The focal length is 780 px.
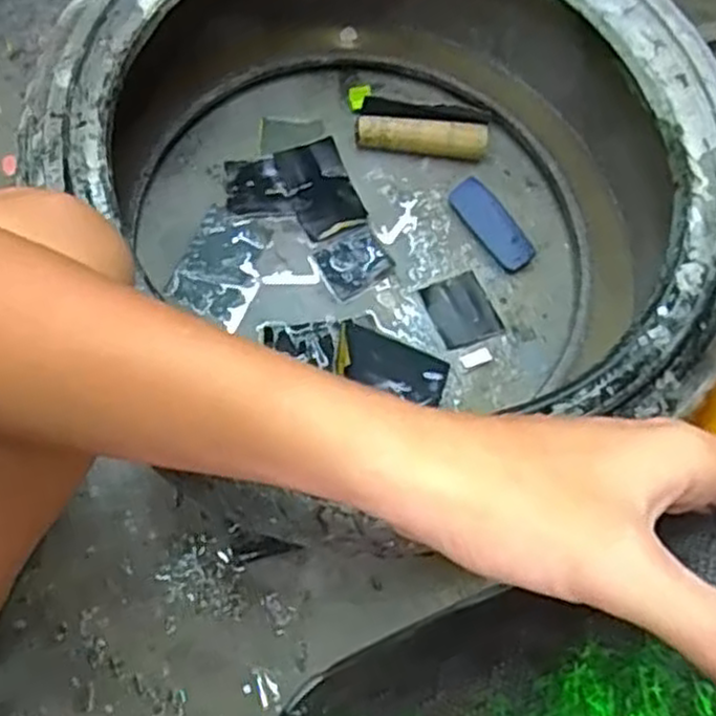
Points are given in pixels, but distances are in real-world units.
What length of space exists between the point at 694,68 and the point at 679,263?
177 mm

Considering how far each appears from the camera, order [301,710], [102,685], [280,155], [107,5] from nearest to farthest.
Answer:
1. [301,710]
2. [107,5]
3. [102,685]
4. [280,155]

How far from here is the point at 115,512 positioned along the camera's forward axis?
70.5cm

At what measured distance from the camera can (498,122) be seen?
87.9 centimetres

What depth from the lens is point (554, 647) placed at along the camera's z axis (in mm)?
278

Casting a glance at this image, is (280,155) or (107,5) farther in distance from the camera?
(280,155)

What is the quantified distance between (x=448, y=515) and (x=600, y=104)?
0.730 metres

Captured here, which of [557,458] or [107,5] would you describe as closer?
[557,458]

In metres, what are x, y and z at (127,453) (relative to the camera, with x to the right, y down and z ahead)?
(-0.077, 0.032, 0.259)

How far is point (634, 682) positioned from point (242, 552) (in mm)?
504

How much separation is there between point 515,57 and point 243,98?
0.307 metres

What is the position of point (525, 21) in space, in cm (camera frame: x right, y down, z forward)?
(18.1, -36.4, 83.4)

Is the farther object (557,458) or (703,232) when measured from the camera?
(703,232)

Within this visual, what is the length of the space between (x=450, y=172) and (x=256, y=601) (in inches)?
19.41

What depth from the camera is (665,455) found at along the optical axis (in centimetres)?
24.1

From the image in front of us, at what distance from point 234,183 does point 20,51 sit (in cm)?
29.1

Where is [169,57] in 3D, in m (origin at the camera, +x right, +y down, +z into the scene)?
(-0.193, -0.309, 0.762)

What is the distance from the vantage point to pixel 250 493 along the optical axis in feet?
1.739

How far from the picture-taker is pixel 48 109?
1.829 ft

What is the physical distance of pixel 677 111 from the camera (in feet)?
2.155

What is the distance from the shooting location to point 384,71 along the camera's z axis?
875 millimetres

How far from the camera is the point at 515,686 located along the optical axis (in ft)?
0.926

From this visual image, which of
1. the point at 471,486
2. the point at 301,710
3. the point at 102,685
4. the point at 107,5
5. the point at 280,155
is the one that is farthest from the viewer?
the point at 280,155
